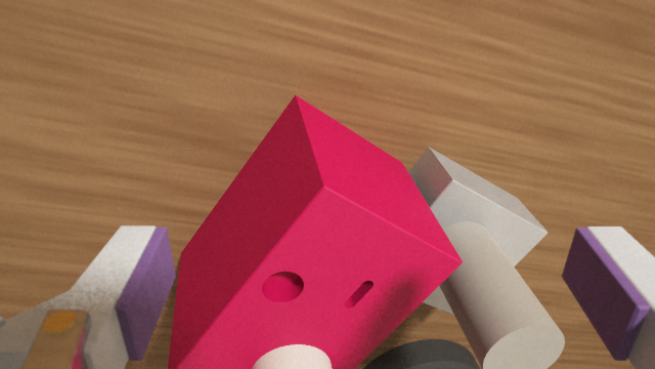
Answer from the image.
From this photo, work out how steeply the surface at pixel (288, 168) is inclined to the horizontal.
approx. 90 degrees
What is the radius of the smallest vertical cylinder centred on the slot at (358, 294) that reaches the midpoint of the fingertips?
approx. 60mm
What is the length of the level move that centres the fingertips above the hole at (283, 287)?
approx. 54mm
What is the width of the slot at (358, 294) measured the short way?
approx. 4mm
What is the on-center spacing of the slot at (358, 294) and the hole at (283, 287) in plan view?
approx. 28mm
